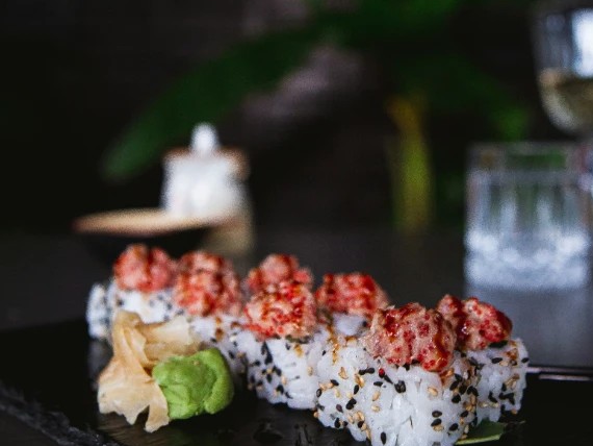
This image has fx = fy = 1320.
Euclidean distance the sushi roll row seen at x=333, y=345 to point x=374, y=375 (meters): 0.020
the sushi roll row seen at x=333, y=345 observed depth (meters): 0.428
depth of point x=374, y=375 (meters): 0.415
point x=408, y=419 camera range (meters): 0.405
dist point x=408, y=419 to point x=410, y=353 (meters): 0.021
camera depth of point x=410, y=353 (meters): 0.410
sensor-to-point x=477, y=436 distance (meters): 0.412
